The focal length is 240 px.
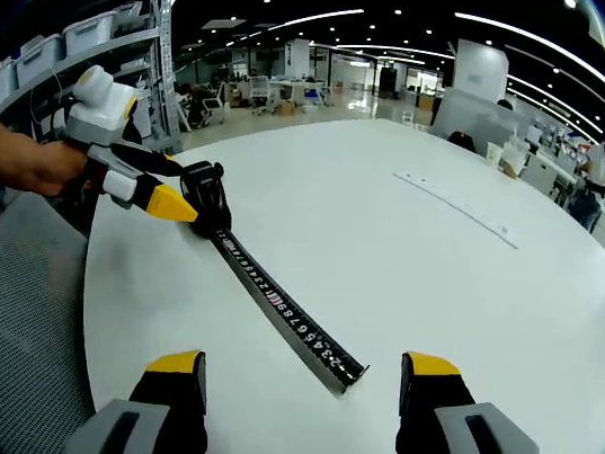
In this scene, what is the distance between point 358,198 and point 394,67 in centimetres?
607.1

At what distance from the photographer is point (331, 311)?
0.688 feet

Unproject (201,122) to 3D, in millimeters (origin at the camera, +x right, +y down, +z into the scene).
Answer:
(-1659, -1736, 3405)

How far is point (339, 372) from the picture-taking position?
0.15 meters

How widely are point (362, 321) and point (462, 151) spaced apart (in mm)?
866

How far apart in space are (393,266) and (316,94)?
4.88m

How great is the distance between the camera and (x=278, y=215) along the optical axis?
0.33 metres

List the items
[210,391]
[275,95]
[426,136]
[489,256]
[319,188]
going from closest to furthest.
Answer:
[210,391]
[489,256]
[319,188]
[426,136]
[275,95]

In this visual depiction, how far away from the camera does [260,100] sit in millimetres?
4132

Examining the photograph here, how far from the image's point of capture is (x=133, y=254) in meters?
0.26

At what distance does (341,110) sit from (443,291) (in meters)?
4.73

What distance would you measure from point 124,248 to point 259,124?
360.4 cm

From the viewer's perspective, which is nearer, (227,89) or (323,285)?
(323,285)

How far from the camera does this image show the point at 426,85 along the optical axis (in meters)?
4.21

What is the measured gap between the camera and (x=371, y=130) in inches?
30.95

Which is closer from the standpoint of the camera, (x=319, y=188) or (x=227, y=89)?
(x=319, y=188)

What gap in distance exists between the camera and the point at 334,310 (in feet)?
0.69

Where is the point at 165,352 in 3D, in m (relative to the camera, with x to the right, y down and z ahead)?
(-0.121, 0.108, 0.162)

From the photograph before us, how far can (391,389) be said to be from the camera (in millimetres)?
147

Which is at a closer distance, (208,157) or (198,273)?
(198,273)

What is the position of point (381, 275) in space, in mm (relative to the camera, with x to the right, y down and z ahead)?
(86, 53, 247)

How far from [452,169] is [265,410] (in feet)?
2.17

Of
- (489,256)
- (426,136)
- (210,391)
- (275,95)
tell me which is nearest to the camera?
(210,391)
